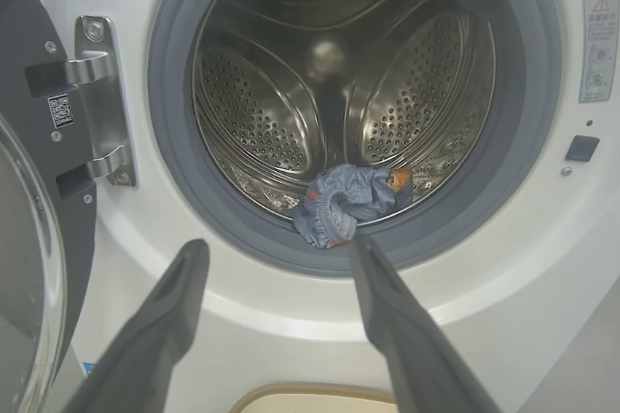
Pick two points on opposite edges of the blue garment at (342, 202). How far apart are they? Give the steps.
Real size ≈ 13.0 cm
Edges: (298, 230), (390, 173)
Size in the image = √((390 − 298)² + (230 − 173)²) = 108 px
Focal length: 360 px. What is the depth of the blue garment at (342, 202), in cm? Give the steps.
Distance = focal length × real size ÷ size in the image = 360 × 13.0 ÷ 108 = 43.3 cm
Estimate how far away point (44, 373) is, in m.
0.168
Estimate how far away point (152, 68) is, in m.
0.276
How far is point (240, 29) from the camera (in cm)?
57.8
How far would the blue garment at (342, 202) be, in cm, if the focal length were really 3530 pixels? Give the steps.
Distance = focal length × real size ÷ size in the image = 3530 × 13.0 ÷ 108 = 424.9 cm
